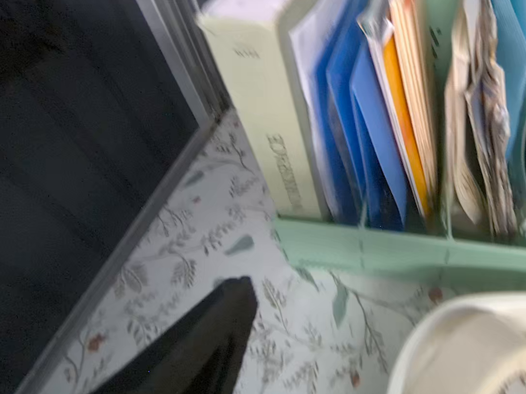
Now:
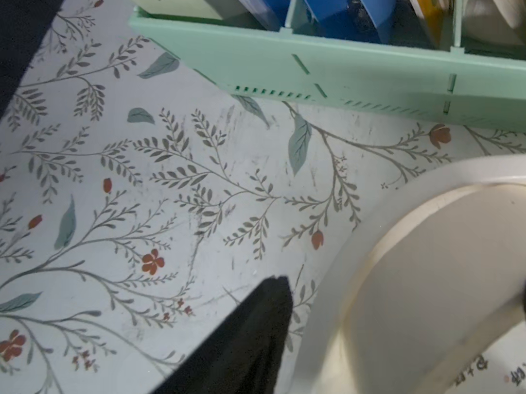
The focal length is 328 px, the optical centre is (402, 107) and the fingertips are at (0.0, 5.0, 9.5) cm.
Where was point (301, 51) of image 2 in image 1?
[365, 238]
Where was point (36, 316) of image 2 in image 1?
out of view
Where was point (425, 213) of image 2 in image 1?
[444, 337]
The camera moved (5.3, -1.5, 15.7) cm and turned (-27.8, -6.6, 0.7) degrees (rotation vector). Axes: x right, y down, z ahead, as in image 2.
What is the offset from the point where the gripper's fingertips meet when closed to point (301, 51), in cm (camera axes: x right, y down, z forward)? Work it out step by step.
In image 1: (365, 238)
Lens distortion: small
Corrected for the turn = (365, 238) rotated by (27.8, 6.6, -0.7) degrees = (405, 72)
Disparity in x = 405 - 301 = 104 px
Pixels from centre = 405 - 402 = 3 px
Depth = (focal length * move right - pixels from centre * move ahead) / disparity = (328 * 5.3 - 3 * 15.7) / 104 = (1738.4 - 47.1) / 104 = 1691.3 / 104 = 16.3 cm
Right of the camera: about -5.0 cm
Down from the camera: about -2.6 cm
From the fingertips = (right, down, depth) - fingertips = (-5.0, -2.6, 16.3) - (0.0, 5.0, 9.5) = (-5.0, -7.6, 6.8) cm
If I closed now, would that point be between the fingertips? no
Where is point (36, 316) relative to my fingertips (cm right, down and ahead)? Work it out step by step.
In image 1: out of view, so can't triangulate
Depth: about 20.7 cm
Right of the camera: about -23.2 cm
Down from the camera: about 12.4 cm
From the fingertips = (right, down, depth) - fingertips = (-23.2, 12.4, 20.7) - (0.0, 5.0, 9.5) = (-23.2, 7.4, 11.2) cm
If I closed now, would that point be between the fingertips? no
